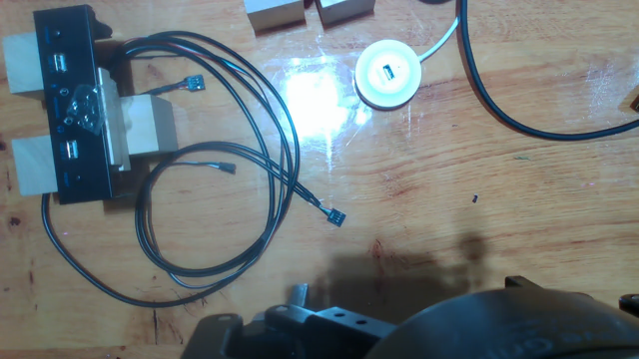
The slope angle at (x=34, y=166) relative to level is 3°.
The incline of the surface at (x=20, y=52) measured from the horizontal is 2°.
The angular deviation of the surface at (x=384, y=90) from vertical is 82°.
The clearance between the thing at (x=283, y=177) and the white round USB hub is 6.5 centimeters.
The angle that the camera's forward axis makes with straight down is 2°.
